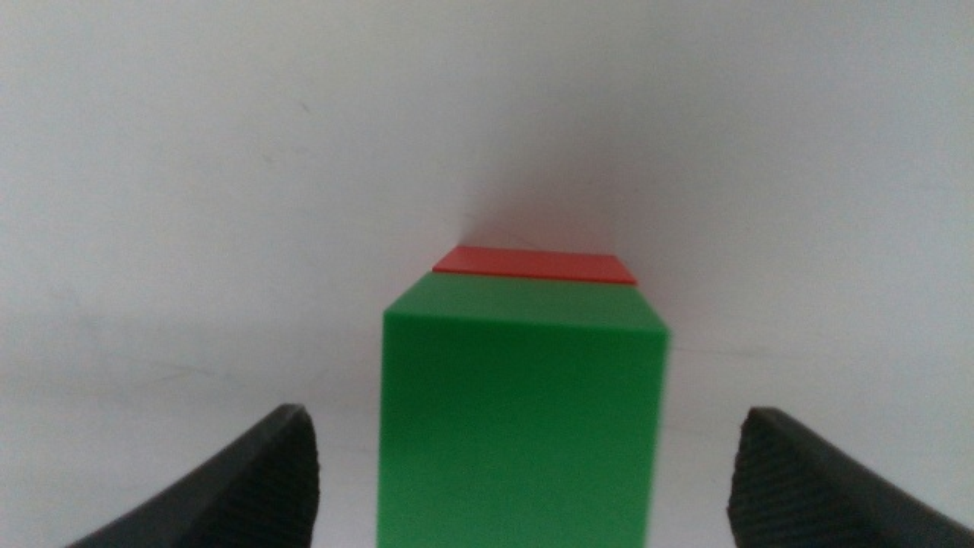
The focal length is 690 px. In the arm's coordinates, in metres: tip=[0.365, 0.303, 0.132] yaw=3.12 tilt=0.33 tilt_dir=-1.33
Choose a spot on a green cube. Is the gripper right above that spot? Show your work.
Green cube: pixel (522, 410)
Spot straight below the gripper: (519, 459)
Offset right in the image ≈ 0.000 m
Offset up in the image ≈ 0.009 m
Image right, in the arm's axes = (cos(yaw), sin(yaw)) = (cos(3.12), sin(3.12)) = (-1.000, 0.022)
Image up, in the arm's axes = (-sin(yaw), cos(yaw)) = (-0.022, -1.000)
Move = offset right * image right + offset up * image up = 0.000 * (-1.000, 0.022) + 0.009 * (-0.022, -1.000) = (0.000, -0.009) m
Target = tip + move = (0.365, 0.303) + (0.000, -0.009) = (0.365, 0.294) m
Distance to move = sqrt(0.000^2 + (-0.009)^2) = 0.009 m
Lined up (within 0.02 m)? 0.009 < 0.02, so yes
